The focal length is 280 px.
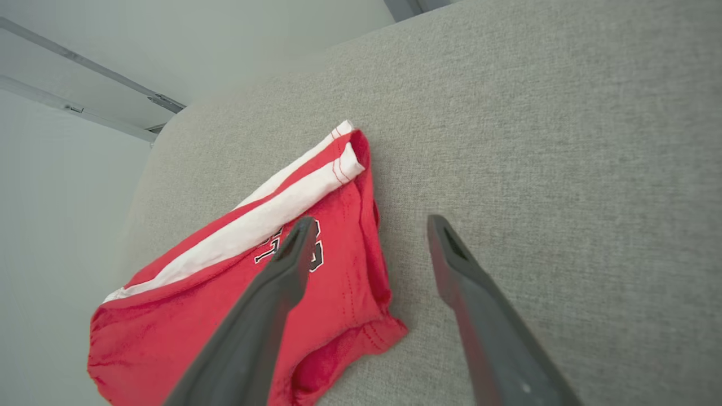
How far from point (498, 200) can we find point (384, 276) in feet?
0.234

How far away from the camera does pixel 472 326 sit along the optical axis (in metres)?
0.069

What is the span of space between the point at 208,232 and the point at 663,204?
279 mm

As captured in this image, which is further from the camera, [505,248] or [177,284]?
[177,284]

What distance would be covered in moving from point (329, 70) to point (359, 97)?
6.3cm

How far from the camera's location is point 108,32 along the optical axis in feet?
2.346

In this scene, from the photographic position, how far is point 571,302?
0.382 feet

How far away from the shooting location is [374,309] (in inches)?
5.49

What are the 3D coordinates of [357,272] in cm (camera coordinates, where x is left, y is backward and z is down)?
(0.2, -15.1, 3.7)

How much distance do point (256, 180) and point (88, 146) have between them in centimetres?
82.6

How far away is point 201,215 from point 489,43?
313 mm

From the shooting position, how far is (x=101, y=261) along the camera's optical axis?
78.9cm

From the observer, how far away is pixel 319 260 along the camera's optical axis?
17.6cm

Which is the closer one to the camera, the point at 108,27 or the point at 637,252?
the point at 637,252

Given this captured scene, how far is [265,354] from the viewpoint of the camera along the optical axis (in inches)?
2.57

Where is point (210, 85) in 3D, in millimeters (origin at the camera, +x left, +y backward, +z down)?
(484, -883, -380)

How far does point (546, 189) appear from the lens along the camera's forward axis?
13.4cm

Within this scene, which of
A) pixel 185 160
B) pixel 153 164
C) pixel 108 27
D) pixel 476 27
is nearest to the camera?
pixel 476 27

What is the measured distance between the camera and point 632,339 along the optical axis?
103mm

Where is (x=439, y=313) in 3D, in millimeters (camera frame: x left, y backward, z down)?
(-40, -144, 57)

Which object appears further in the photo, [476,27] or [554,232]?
[476,27]

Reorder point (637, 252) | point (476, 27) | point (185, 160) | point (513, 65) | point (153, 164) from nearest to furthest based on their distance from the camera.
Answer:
point (637, 252) < point (513, 65) < point (476, 27) < point (185, 160) < point (153, 164)

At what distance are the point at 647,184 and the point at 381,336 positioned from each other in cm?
14.0
